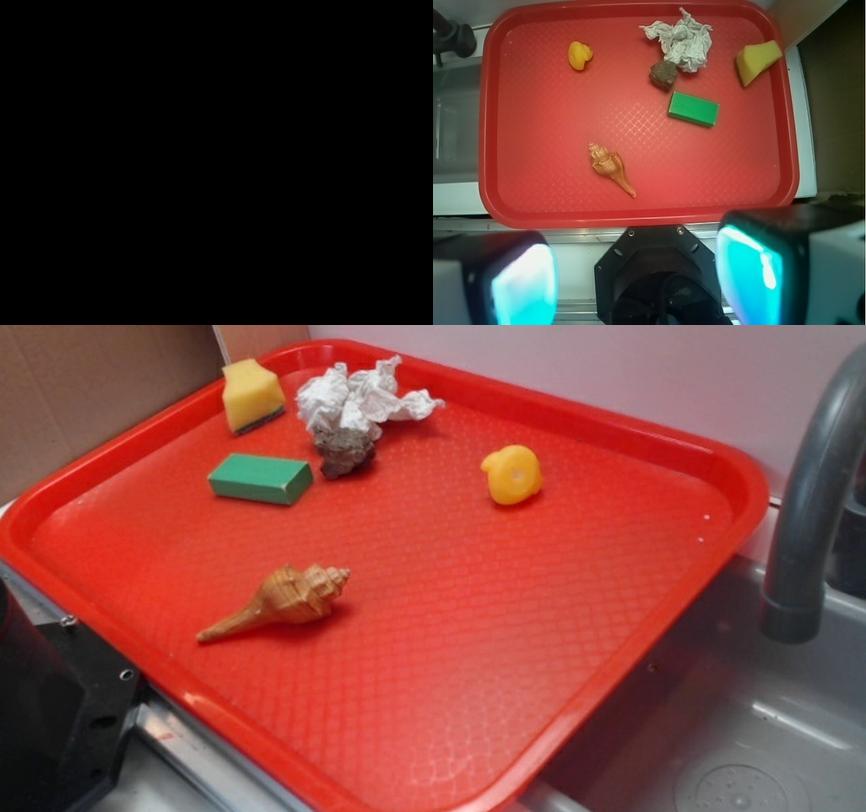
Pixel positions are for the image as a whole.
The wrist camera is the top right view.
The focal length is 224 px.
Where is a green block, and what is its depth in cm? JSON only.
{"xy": [693, 109], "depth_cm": 28.0}
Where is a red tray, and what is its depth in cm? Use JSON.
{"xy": [507, 203], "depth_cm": 27.8}
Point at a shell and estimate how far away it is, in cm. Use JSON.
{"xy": [610, 167], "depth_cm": 27.1}
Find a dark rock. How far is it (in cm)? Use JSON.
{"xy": [664, 74], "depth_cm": 27.2}
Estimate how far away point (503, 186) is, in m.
0.280
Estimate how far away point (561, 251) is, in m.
0.279
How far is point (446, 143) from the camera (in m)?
0.285
